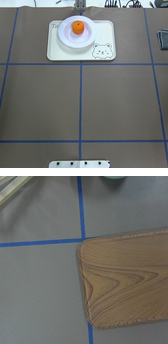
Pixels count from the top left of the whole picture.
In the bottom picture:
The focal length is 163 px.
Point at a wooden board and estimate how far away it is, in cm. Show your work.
Pixel: (128, 281)
Edge pixels: (126, 234), (138, 323)
Size in the image = √((138 − 126)² + (323 − 234)²) = 90 px
Actual size ≈ 21.3 cm
Distance = focal length × actual size ÷ size in the image = 163 × 21.3 ÷ 90 = 38.6 cm
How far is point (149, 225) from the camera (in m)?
0.41
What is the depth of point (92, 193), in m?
0.41
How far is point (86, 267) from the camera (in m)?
0.39
